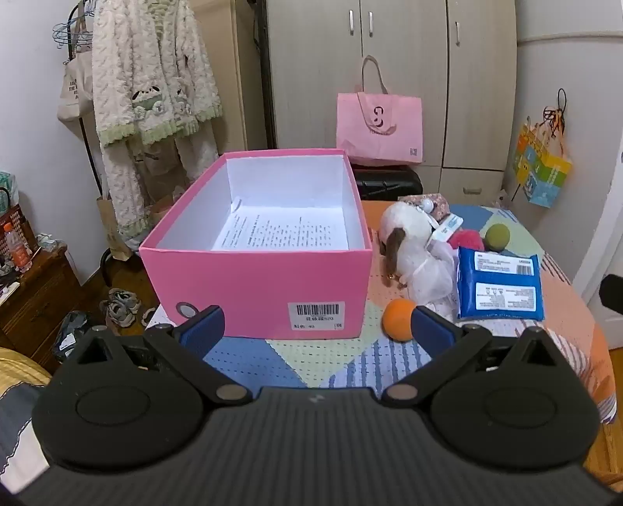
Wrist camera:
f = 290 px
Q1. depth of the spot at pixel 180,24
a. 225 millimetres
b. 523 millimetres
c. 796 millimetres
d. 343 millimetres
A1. c

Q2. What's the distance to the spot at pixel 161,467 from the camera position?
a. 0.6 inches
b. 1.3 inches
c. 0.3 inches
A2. b

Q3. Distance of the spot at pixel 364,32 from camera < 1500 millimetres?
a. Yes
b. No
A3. a

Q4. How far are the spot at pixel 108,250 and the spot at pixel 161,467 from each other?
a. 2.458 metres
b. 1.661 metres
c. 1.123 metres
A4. b

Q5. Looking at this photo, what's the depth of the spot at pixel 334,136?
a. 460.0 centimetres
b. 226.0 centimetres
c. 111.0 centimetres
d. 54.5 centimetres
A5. c

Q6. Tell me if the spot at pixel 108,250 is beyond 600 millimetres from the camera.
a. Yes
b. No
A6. a

